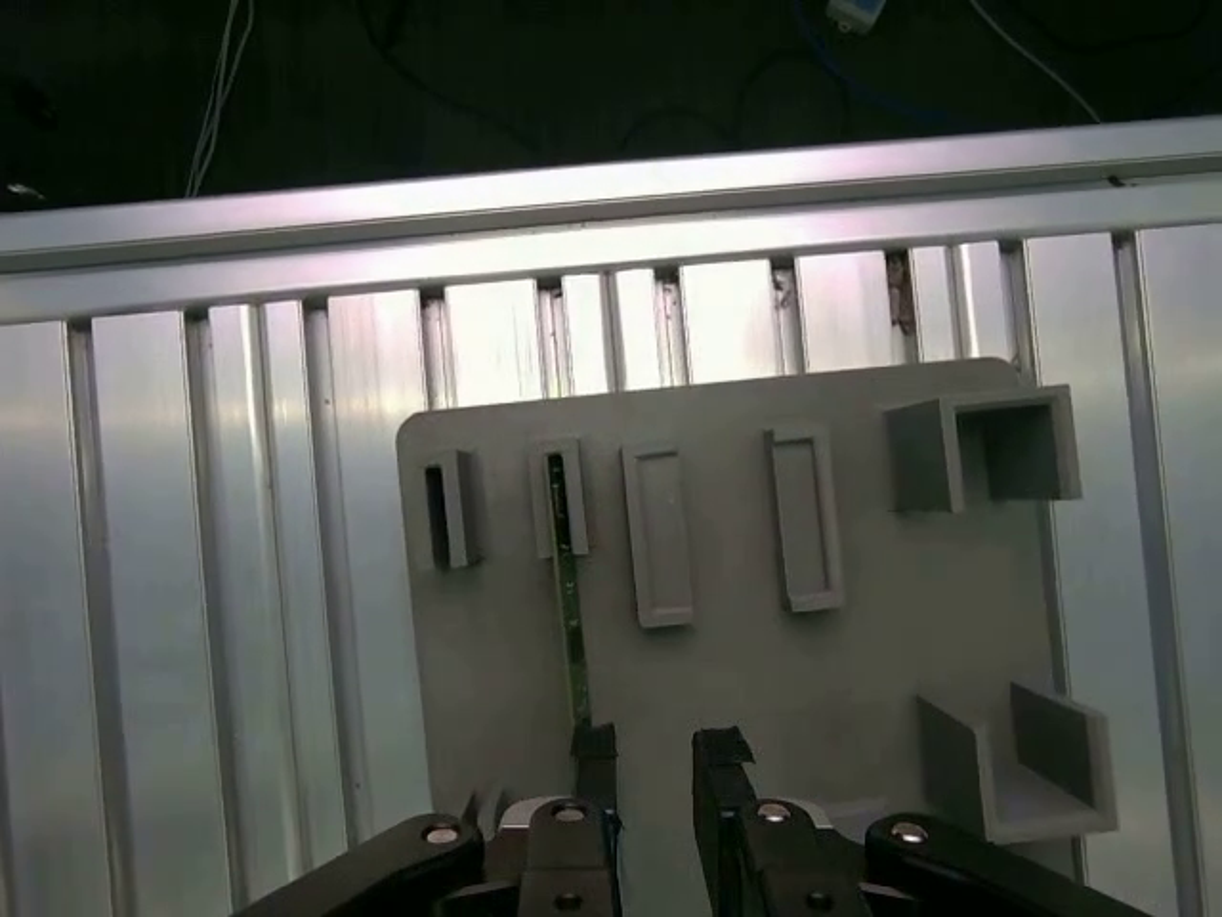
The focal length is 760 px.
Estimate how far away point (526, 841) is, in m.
0.107
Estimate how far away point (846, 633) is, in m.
0.246
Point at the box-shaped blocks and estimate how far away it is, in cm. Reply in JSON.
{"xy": [982, 447], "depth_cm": 25.0}
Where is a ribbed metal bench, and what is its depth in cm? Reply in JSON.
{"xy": [189, 669], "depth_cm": 25.0}
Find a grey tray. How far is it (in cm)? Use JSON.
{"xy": [881, 669], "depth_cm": 24.6}
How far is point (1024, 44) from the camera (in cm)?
109.0
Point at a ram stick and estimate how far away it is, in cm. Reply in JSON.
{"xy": [569, 612], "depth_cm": 23.7}
